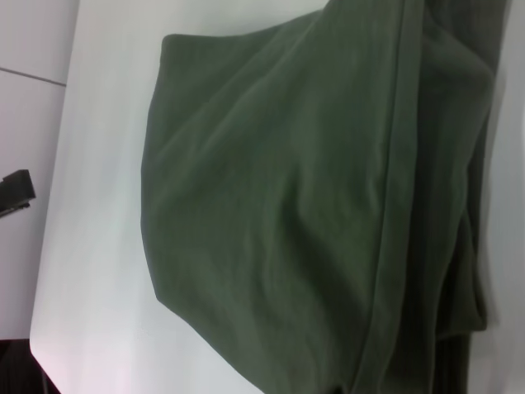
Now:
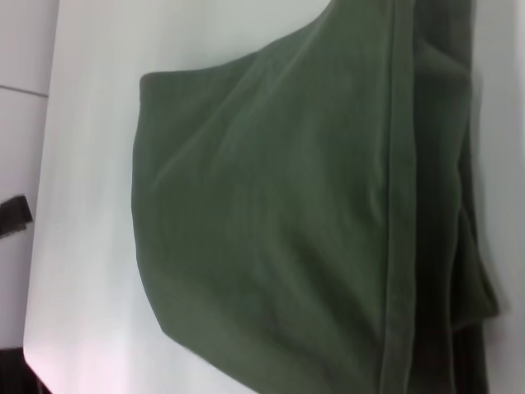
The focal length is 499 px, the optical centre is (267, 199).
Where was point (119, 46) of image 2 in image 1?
[138, 33]
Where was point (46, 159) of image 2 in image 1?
[61, 147]
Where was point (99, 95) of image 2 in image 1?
[116, 83]
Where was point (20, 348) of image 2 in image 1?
[26, 339]
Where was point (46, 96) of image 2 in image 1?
[64, 84]
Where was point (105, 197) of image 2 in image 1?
[117, 186]
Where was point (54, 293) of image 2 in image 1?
[62, 283]
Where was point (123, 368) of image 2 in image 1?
[127, 361]
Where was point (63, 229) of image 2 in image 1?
[74, 218]
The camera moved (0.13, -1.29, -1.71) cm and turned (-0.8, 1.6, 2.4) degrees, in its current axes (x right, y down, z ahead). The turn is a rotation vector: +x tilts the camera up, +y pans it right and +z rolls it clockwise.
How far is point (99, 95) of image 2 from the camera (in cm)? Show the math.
Same point in image 1: (116, 83)
Lens distortion: small
Without the rotation = (116, 83) rotated by (0.8, -1.6, -2.4) degrees = (95, 81)
Disparity in y = 81 - 95 = -14 px
Pixels from centre = 81 - 199 = -118 px
Depth = (focal length · move down - pixels from centre · move ahead) / disparity = (499 · (-1.29) - (-118) · (-1.71)) / (-14) = (-643.71 - 201.78) / (-14) = -845.49 / (-14) = 60.4 cm
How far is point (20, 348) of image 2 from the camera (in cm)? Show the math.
Same point in image 1: (26, 339)
Lens distortion: small
Without the rotation = (26, 339) rotated by (0.8, -1.6, -2.4) degrees = (16, 344)
Disparity in x = 16 - 20 = -4 px, too small to triangulate
Estimated depth ≈ 79.2 cm
